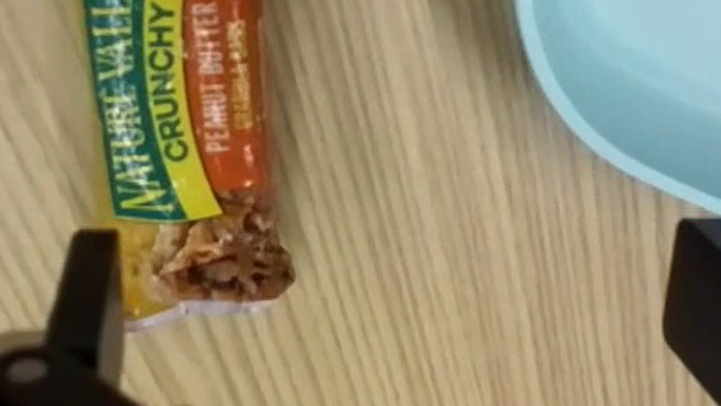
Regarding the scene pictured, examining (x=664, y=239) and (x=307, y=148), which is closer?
(x=307, y=148)

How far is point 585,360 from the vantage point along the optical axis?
301 millimetres

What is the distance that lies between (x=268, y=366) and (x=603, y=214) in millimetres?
97

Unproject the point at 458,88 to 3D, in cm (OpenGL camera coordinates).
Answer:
(2.3, 2.8, -25.3)

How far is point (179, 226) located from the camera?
0.23 metres

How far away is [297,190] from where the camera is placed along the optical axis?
25.7cm

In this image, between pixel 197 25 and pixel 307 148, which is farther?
pixel 307 148

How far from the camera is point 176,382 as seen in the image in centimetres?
27.8

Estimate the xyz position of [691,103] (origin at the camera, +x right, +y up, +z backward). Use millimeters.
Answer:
(79, 25, -262)

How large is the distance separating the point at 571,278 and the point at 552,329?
17 millimetres

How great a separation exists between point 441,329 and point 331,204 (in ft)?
0.17

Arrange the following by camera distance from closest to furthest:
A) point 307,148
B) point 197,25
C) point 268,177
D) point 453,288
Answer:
1. point 197,25
2. point 268,177
3. point 307,148
4. point 453,288

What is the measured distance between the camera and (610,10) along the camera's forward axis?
247mm

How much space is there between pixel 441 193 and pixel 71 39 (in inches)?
3.98

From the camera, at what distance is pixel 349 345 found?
28.3 centimetres

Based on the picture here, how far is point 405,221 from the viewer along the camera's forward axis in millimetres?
268

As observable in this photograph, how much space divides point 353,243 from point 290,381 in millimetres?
46

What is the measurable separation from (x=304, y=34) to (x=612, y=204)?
96 mm

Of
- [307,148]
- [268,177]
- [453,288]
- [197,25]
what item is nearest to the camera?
[197,25]

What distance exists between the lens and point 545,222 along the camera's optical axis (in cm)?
27.6

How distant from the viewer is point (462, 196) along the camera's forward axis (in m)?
0.27

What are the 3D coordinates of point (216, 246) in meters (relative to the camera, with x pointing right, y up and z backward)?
(-0.033, -0.010, -0.232)

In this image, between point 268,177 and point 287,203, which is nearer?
point 268,177
